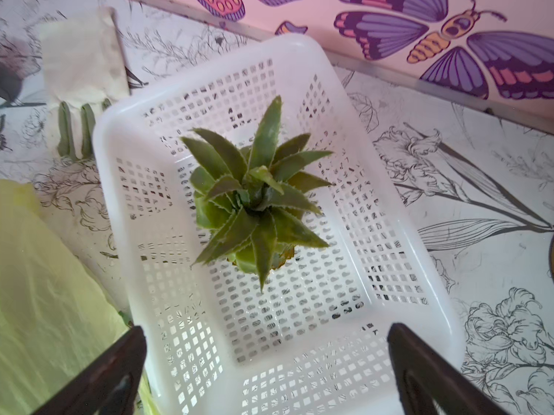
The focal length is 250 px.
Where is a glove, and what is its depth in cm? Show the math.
Position in the image: (82, 57)
Edge pixels: (45, 86), (127, 82)
Size in the image = √((127 − 45)² + (86 − 82)²) = 82 px
Real size ≈ 13.6 cm
Distance = focal length × real size ÷ size in the image = 250 × 13.6 ÷ 82 = 41.5 cm
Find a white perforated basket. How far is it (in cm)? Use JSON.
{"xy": [281, 355], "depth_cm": 30.2}
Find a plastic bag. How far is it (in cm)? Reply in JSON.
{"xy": [18, 320], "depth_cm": 17.1}
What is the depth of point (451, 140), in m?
0.353
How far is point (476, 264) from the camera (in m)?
0.319
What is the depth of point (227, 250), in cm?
12.0
